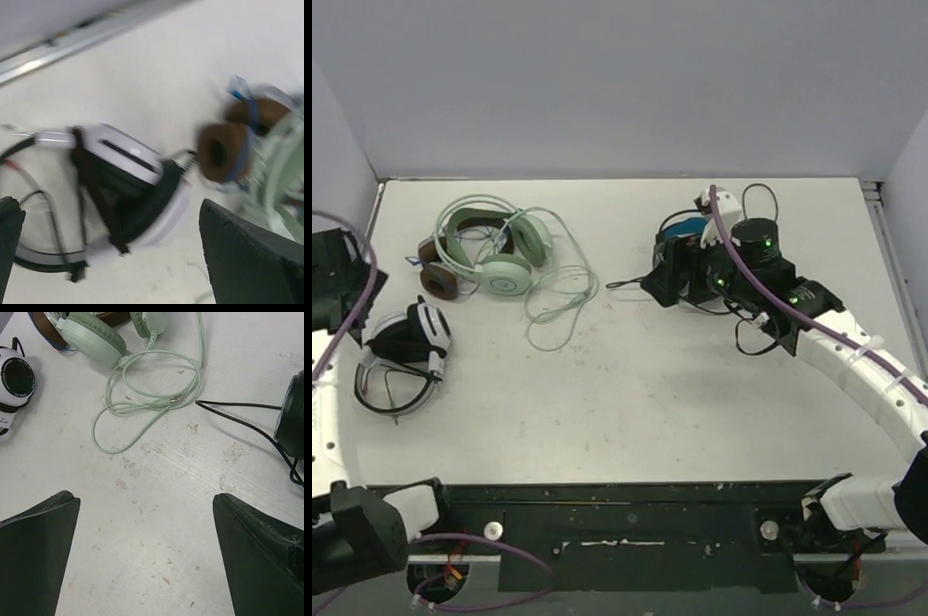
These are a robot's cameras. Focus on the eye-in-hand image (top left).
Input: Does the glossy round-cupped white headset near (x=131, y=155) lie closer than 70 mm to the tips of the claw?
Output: No.
